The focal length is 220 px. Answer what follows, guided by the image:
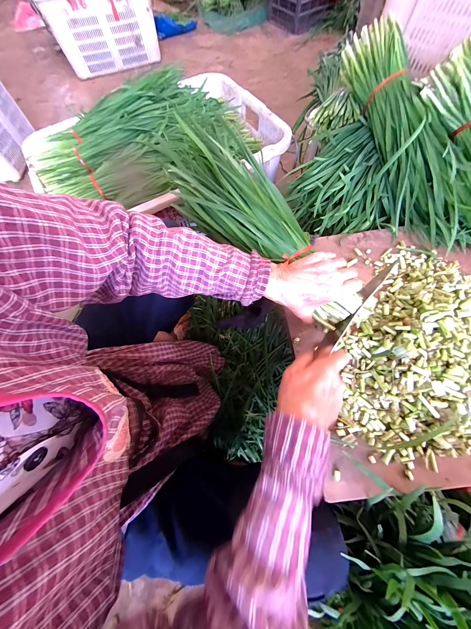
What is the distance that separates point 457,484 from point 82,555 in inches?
16.66

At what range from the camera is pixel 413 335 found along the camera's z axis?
12.53 inches

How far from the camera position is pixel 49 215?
0.190 metres

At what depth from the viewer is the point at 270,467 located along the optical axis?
0.200 meters

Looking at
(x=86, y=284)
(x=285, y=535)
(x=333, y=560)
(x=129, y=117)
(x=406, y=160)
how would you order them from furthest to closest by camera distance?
(x=129, y=117), (x=406, y=160), (x=333, y=560), (x=86, y=284), (x=285, y=535)

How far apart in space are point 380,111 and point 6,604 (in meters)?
0.790

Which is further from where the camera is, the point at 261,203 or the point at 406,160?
the point at 406,160

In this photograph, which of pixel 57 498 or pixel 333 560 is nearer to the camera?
pixel 57 498

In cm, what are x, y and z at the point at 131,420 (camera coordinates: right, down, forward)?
(-16.2, 16.5, 34.3)

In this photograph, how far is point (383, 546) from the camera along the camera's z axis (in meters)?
0.284

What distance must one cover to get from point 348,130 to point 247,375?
67.6cm

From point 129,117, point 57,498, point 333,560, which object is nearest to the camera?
point 57,498

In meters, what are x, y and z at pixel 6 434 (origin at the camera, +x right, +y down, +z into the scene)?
(-0.145, 0.076, 0.139)

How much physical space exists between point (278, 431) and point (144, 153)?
2.207 ft

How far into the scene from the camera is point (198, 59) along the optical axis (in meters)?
1.708

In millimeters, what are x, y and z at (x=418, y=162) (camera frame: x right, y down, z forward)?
(357, -297, 428)

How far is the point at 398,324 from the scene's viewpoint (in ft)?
1.109

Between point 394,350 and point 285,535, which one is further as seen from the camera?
point 394,350

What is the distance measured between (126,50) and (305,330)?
2.277 m

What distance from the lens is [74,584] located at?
171 millimetres

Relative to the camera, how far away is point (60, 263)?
209mm

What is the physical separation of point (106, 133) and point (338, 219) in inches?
24.53

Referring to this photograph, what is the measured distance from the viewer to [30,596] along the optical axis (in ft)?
0.428
